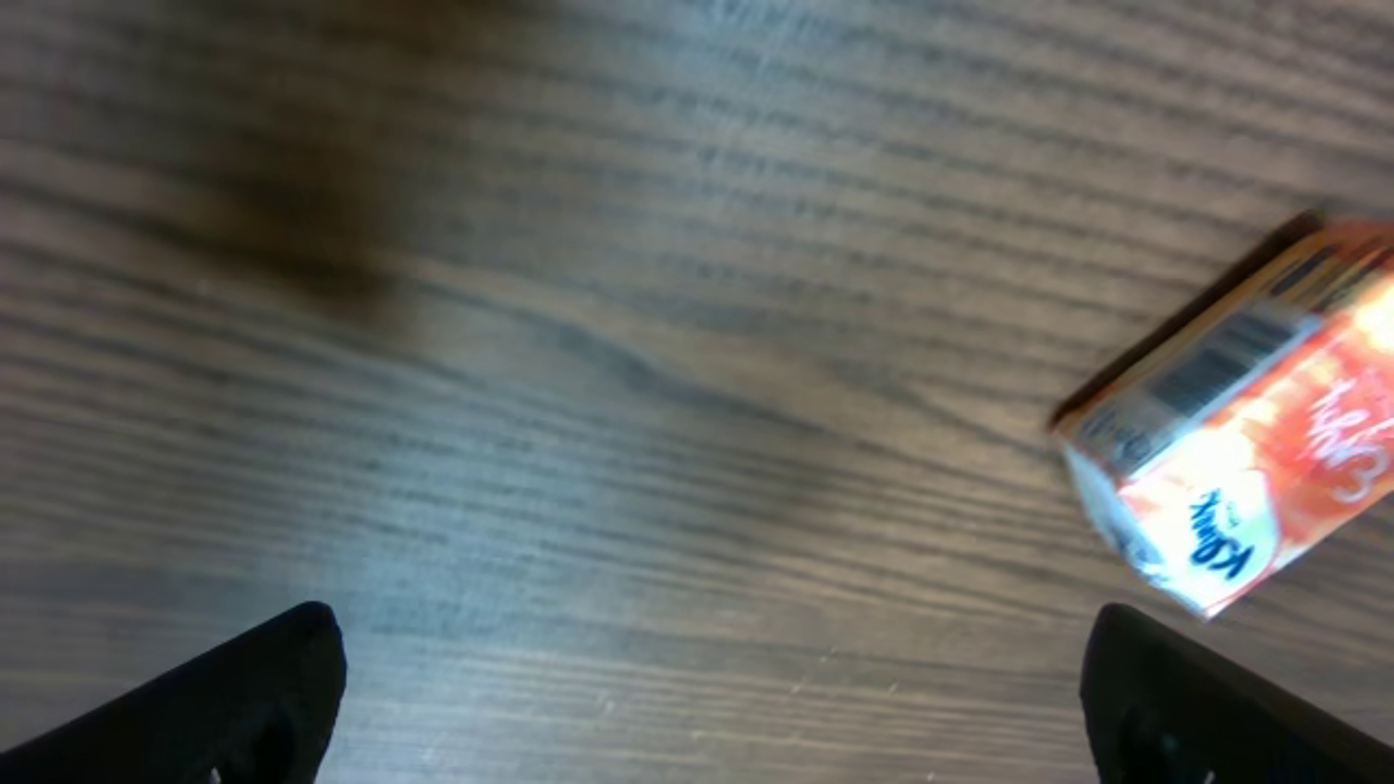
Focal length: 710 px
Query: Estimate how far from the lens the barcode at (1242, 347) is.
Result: roughly 13.9 cm
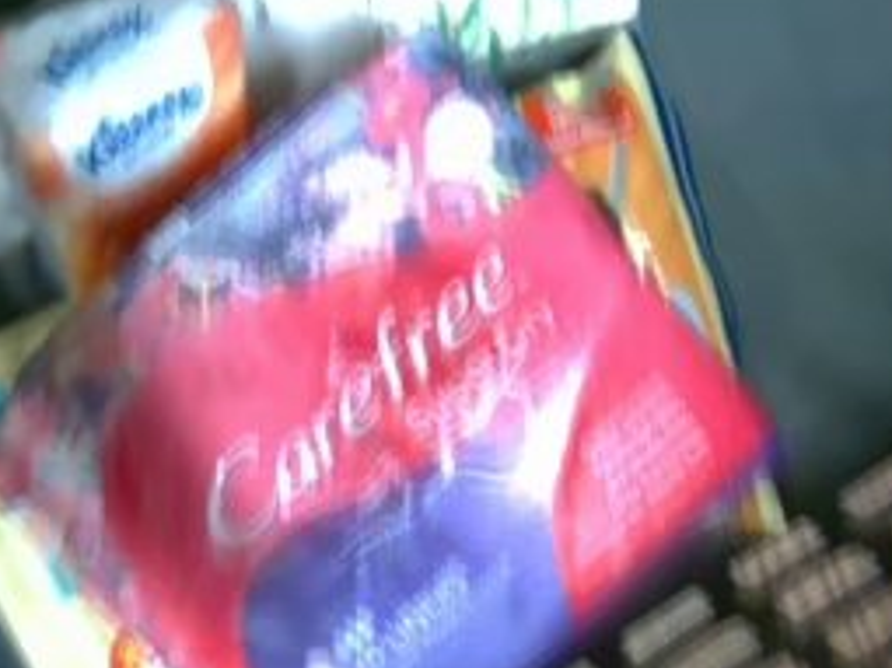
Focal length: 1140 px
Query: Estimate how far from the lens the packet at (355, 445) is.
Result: roughly 22.1 cm
